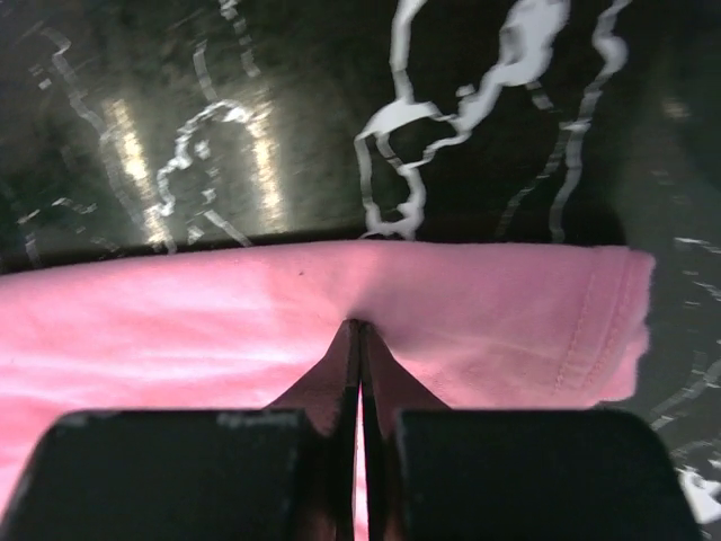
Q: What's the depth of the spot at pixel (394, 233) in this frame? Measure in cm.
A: 13 centimetres.
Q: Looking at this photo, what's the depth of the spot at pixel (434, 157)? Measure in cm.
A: 12 centimetres.
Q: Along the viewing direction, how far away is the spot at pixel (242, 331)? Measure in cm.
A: 15 centimetres.
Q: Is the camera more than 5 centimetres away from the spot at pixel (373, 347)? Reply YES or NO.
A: YES.
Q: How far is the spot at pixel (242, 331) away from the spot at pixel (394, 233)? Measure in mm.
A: 63 millimetres.
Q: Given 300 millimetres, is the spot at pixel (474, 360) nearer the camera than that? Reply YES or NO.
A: YES.
